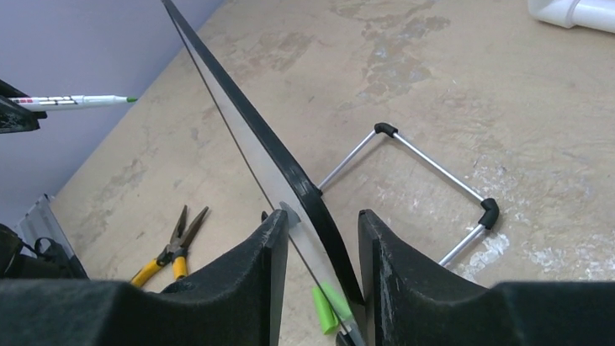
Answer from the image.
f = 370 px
Operator: In a nearest-first ordering of the marker located at 66,103 and the pliers located at 172,254 by distance from the camera, would placing the pliers located at 172,254 first be correct or wrong?
[a] correct [b] wrong
Robot: [b]
Operator: If the robot's leftward approach in the camera view was meant to end in line with the pliers located at 172,254, which error did it make, stopped short or overshot?
[a] stopped short [b] overshot
Robot: [a]
Operator: If the arm drove the camera straight at either of the marker located at 66,103 or the pliers located at 172,254 at the same speed, which would leave more time to stop before impact?
[a] the marker [b] the pliers
Robot: [b]
Operator: To centre the pliers located at 172,254 in the photo, should the camera be panned left or right?
[a] left [b] right
Robot: [a]
